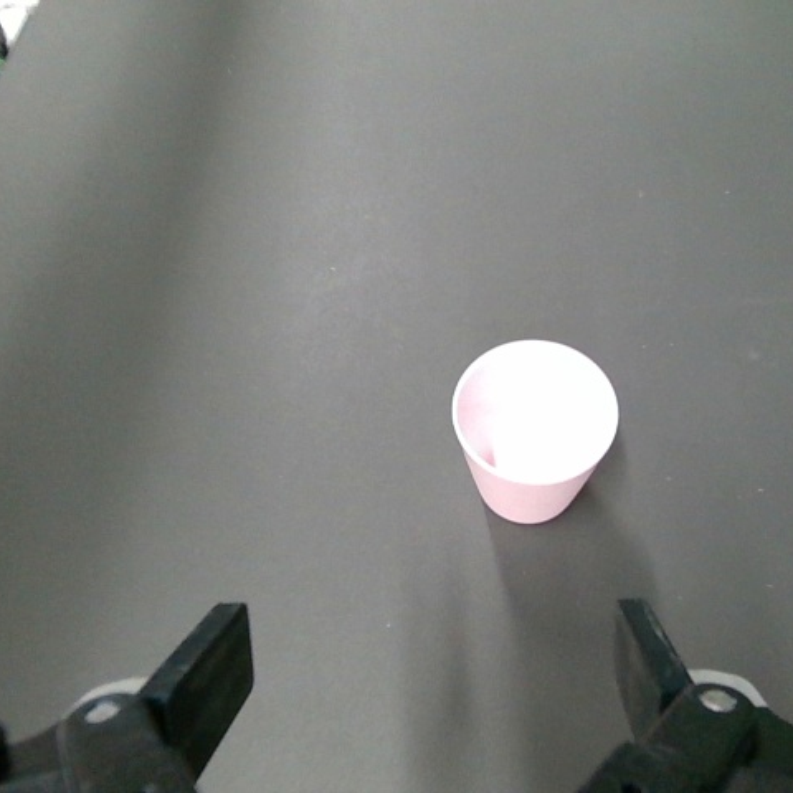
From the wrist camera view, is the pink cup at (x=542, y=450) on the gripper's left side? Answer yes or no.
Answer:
No
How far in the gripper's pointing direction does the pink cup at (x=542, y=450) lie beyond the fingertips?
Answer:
205 millimetres
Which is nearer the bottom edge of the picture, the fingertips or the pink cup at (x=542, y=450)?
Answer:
The fingertips
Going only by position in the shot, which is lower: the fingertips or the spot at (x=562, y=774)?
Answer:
The spot at (x=562, y=774)
